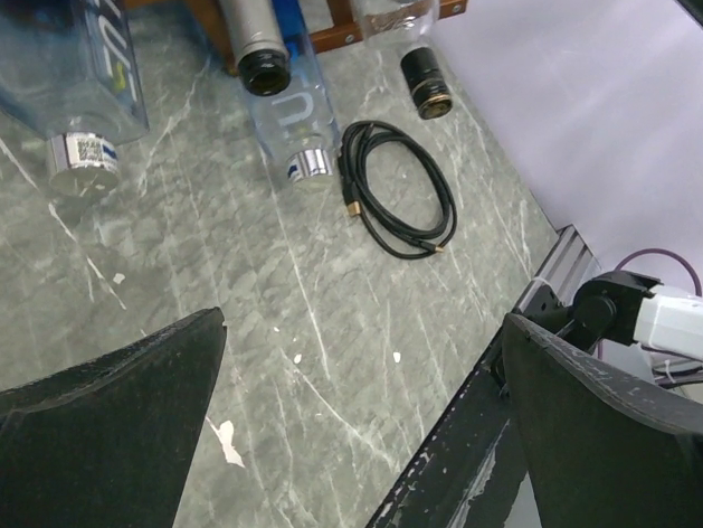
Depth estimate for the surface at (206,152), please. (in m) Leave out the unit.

0.408

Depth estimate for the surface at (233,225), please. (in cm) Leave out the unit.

39.7

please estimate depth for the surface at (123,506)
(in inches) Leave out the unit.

3.8

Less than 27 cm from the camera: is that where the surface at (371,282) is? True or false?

False

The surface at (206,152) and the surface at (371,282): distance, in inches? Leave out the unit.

7.4

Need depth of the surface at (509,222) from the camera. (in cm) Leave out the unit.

66.7

